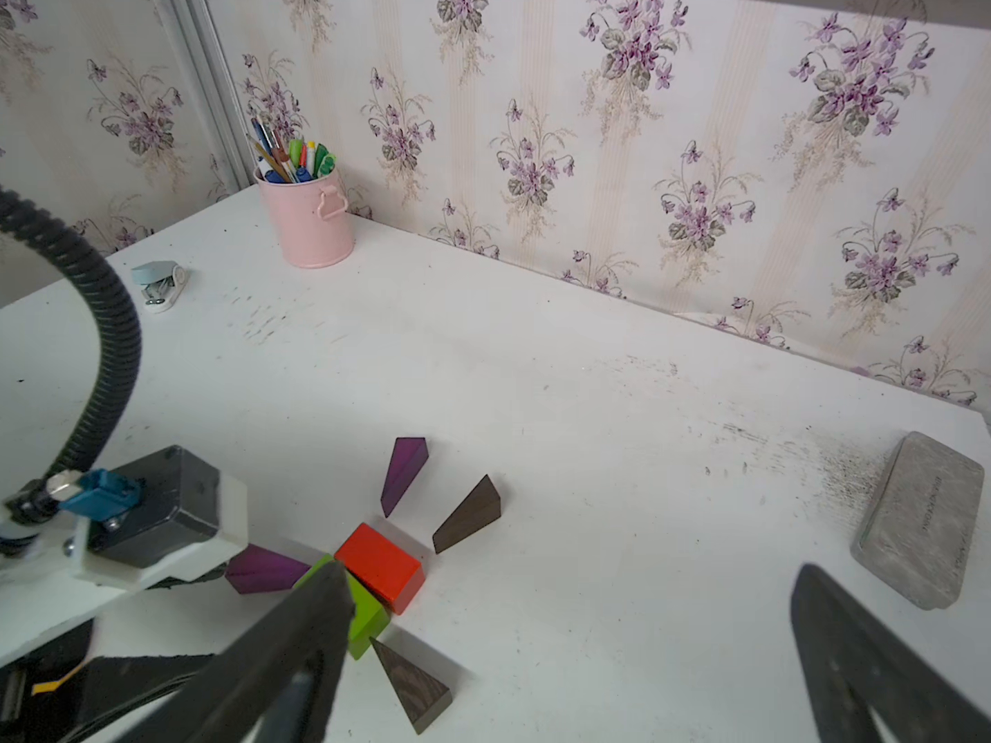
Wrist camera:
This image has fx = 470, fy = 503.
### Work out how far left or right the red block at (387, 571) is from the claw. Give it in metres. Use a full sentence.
Laterally, the red block at (387, 571) lies away from the gripper tips by 0.130 m to the left.

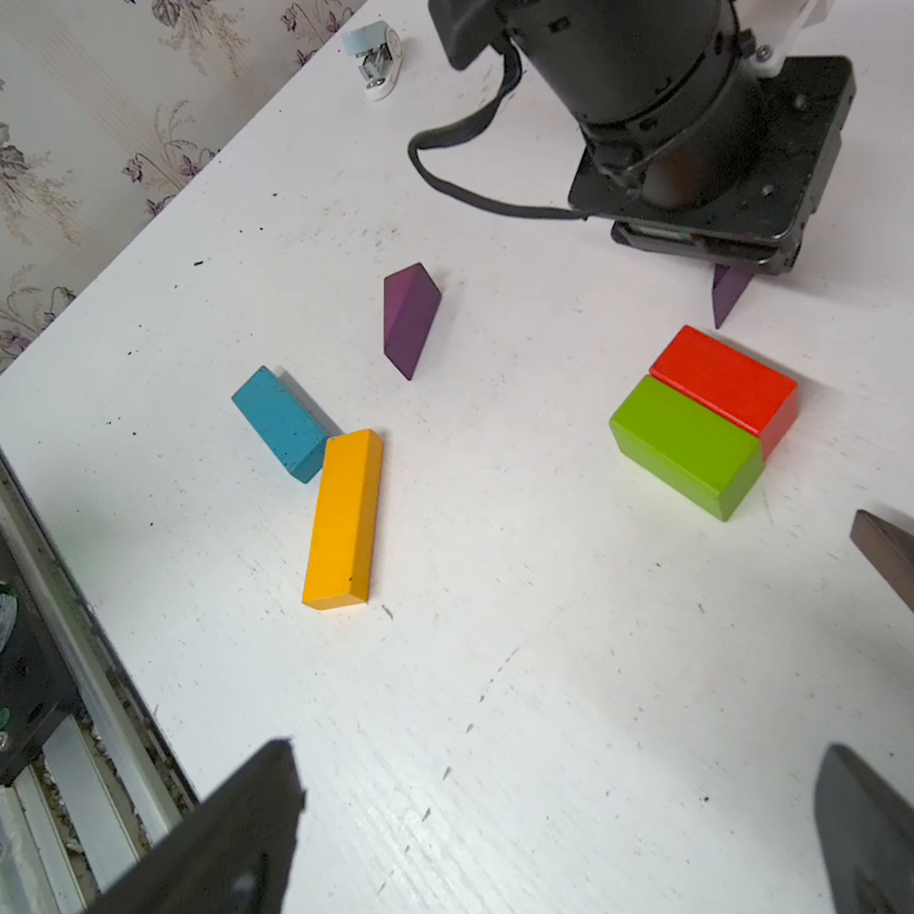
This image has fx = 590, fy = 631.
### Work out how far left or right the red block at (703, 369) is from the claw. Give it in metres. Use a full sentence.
Laterally, the red block at (703, 369) lies away from the gripper tips by 0.072 m to the right.

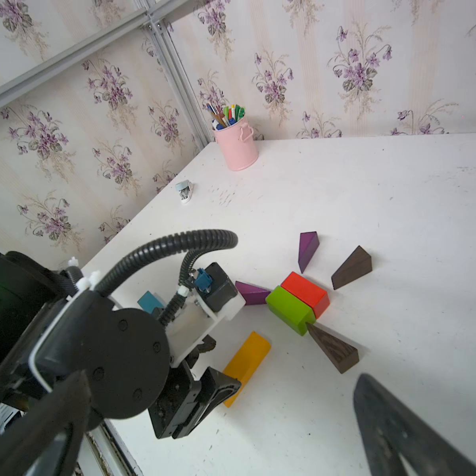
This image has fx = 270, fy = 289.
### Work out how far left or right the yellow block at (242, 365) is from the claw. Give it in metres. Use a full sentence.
Laterally, the yellow block at (242, 365) lies away from the gripper tips by 0.034 m to the right.

